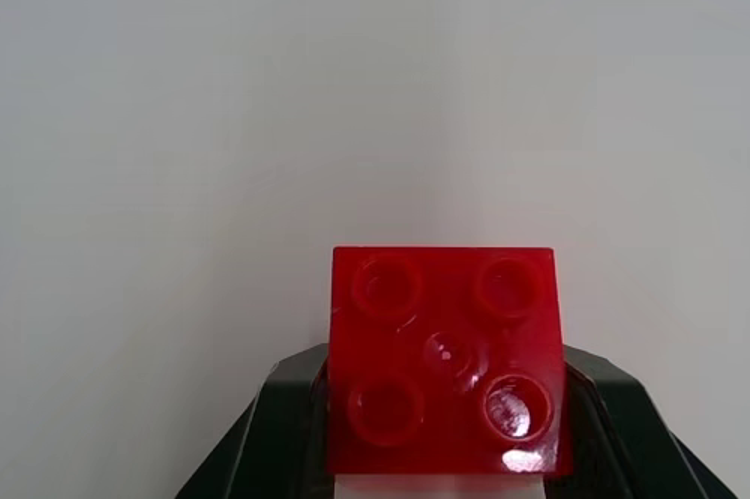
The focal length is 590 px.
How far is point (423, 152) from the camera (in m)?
0.135
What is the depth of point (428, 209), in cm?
13.0
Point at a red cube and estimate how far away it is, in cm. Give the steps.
Location: (446, 364)
Edges: (329, 361), (563, 361)
Size in pixels = 563 - 329 = 234 px
Real size ~ 3.1 cm
Depth = focal length * real size / size in pixels = 590 * 3.1 / 234 = 7.8 cm
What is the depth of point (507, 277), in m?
0.082
